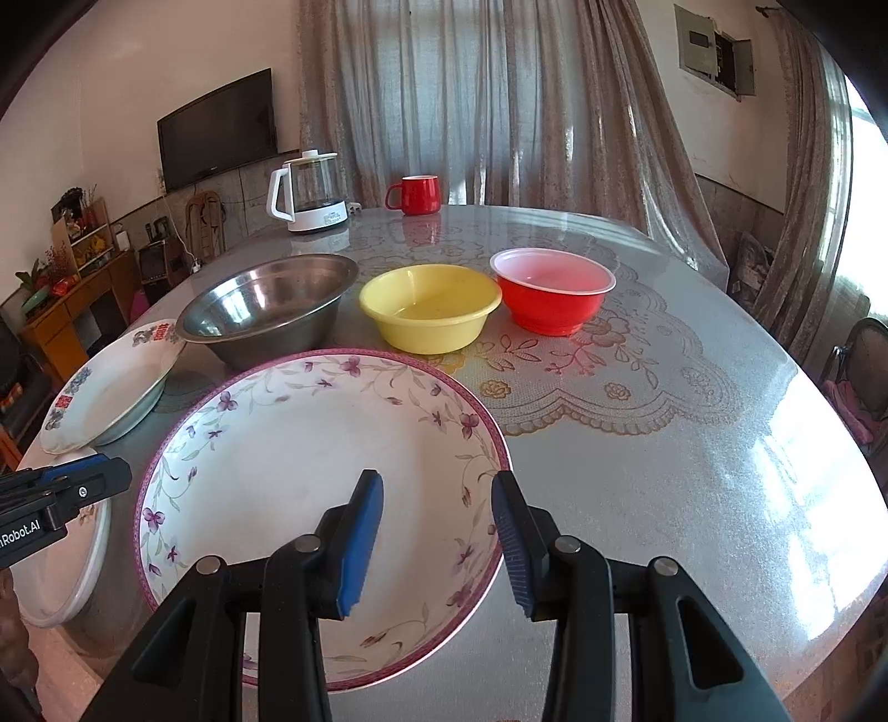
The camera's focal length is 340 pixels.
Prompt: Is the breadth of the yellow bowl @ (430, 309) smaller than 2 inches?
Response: no

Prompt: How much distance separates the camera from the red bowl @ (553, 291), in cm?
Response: 24.0 centimeters

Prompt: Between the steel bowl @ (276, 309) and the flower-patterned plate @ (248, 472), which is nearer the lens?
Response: the flower-patterned plate

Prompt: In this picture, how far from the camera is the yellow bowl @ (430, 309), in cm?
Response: 31.6 centimeters

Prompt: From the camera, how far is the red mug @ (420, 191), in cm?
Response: 64.1 centimeters

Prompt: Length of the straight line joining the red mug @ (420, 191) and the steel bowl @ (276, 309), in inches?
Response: 19.1 inches

